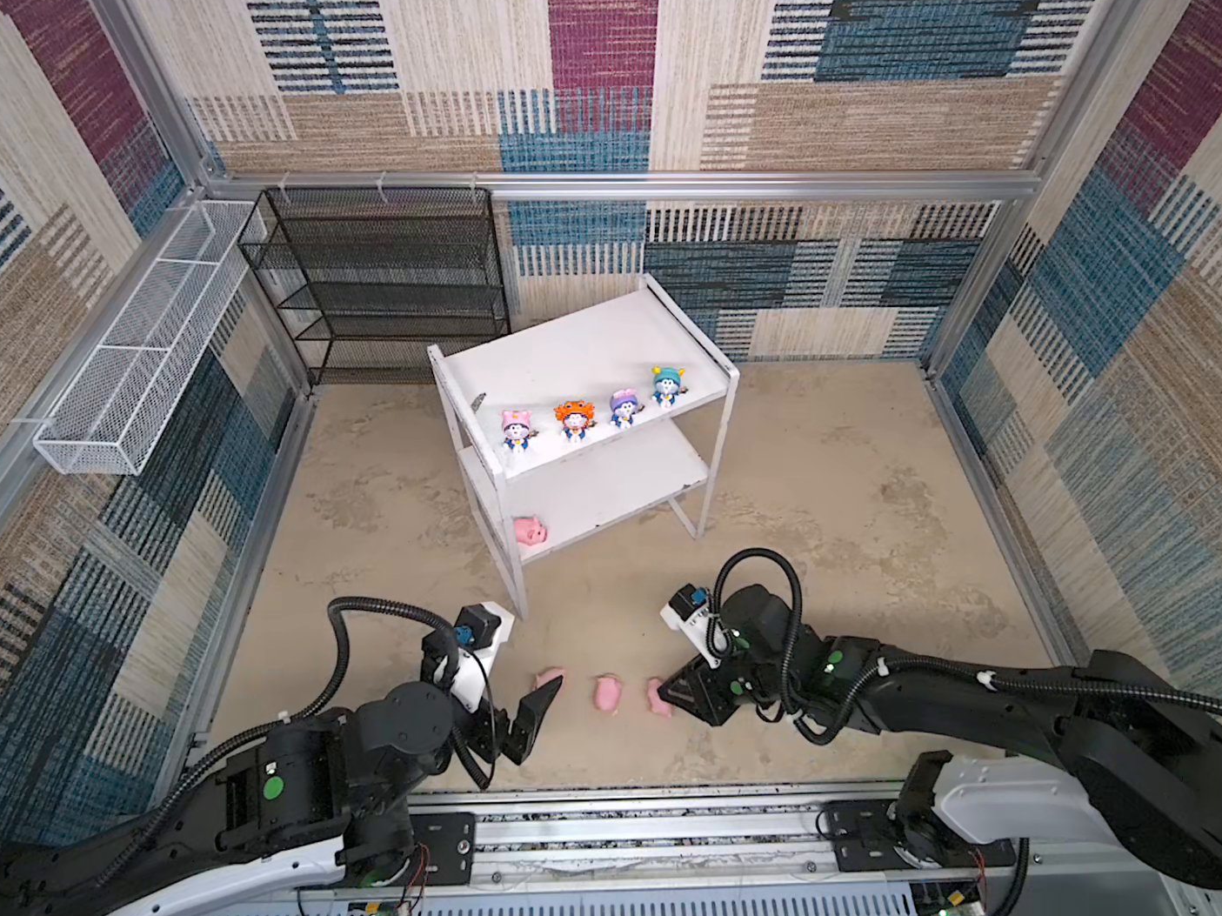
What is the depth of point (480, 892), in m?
0.72
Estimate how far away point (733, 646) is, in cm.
79.6
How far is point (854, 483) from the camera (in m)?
1.07
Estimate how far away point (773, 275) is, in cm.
113.5
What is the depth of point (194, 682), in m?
0.93
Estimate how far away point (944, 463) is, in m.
1.10
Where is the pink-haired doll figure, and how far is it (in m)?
(516, 431), 0.664 m
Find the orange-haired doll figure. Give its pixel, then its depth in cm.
(575, 417), 67.1 cm
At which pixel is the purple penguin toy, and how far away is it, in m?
(624, 404), 0.681 m
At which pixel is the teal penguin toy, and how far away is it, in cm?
(667, 382), 70.1 cm
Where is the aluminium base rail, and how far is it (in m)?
(736, 839), 0.766 m
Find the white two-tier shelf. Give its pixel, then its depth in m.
(578, 418), 0.672 m
